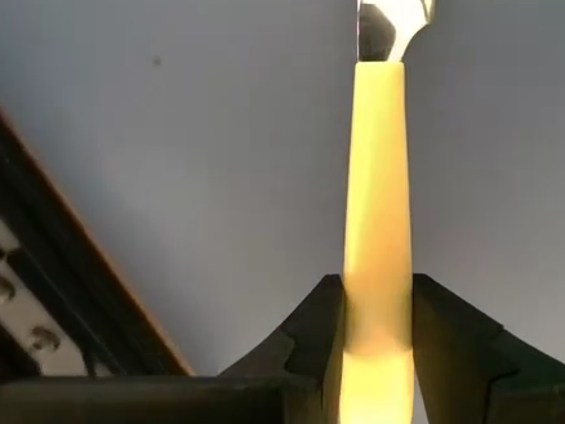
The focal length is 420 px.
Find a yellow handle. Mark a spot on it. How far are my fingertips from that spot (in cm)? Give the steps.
Where the fingertips would meet: pixel (374, 292), depth ≈ 11.0 cm
Yellow handle: pixel (378, 365), depth ≈ 9.4 cm
Forward = object depth − fingertip depth = 9.4 − 11.0 = -1.6 cm
Right of the fingertips ≈ 0.0 cm
Down from the fingertips ≈ 1.4 cm
Distance = √(forward² + right² + down²) = √((-1.6)² + 0.0² + 1.4²) = 2.1 cm
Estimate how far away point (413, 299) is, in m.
0.099
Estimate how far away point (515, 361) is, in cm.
6.3
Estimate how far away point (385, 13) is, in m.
0.093
